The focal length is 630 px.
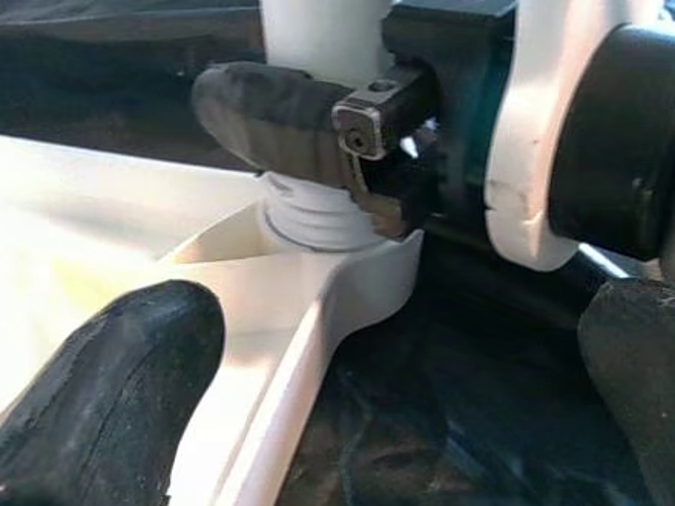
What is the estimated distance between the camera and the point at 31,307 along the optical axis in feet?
0.705

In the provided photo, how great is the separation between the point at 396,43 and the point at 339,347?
0.103 metres

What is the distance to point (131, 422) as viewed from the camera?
68mm

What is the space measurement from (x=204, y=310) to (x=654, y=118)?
3.24 inches

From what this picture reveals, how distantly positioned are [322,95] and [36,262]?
0.131 meters

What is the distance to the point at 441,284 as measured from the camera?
224mm

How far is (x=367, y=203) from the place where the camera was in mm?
147

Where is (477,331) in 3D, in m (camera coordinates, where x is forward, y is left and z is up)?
(0.207, -0.047, -0.026)

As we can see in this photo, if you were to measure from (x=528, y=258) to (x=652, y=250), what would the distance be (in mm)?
25

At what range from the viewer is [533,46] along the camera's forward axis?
114 mm

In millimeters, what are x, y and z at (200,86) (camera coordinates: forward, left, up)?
(176, 38, 46)

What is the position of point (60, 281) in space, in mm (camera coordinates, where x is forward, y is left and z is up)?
(215, 94, -10)

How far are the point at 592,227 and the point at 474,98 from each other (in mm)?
35

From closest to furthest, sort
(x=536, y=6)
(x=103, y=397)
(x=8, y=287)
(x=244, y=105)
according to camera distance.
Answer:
(x=103, y=397) → (x=536, y=6) → (x=244, y=105) → (x=8, y=287)

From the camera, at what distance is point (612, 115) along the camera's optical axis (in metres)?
0.112

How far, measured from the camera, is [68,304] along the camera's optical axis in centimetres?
21.1

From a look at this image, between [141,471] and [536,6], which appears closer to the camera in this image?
[141,471]

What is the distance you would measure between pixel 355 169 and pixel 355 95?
0.017 m

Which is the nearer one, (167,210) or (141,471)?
(141,471)

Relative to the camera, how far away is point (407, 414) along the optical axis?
18.5 centimetres

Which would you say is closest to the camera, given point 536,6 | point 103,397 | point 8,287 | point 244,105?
point 103,397

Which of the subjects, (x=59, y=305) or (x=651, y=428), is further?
(x=59, y=305)

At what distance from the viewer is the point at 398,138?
13.2 centimetres
